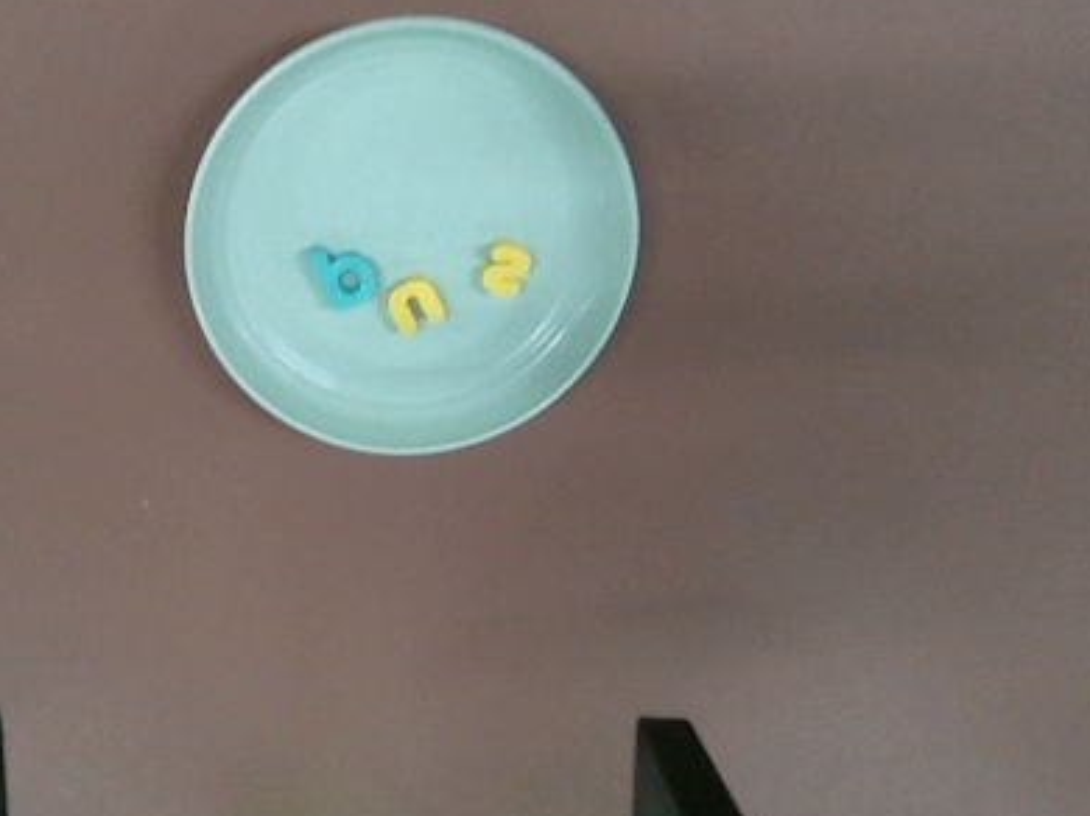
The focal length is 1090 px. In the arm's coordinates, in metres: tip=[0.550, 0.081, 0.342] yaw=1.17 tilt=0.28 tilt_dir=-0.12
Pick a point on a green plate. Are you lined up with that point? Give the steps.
Green plate: pixel (415, 146)
Spot straight below the gripper: (305, 197)
Offset right in the image: about 0.049 m
Offset up in the image: about 0.022 m
Image right, in the arm's axes = (cos(yaw), sin(yaw)) = (cos(1.17), sin(1.17)) = (0.390, 0.921)
Image up, in the arm's axes = (-sin(yaw), cos(yaw)) = (-0.921, 0.390)
Move = offset right * image right + offset up * image up = 0.049 * (0.390, 0.921) + 0.022 * (-0.921, 0.390) = (-0.001, 0.054) m
New position = tip + move = (0.550, 0.081) + (-0.001, 0.054) = (0.549, 0.135) m
Distance to move = sqrt((-0.001)^2 + 0.054^2) = 0.054 m
Lined up (within 0.02 m)? 0.054 >= 0.02, so no
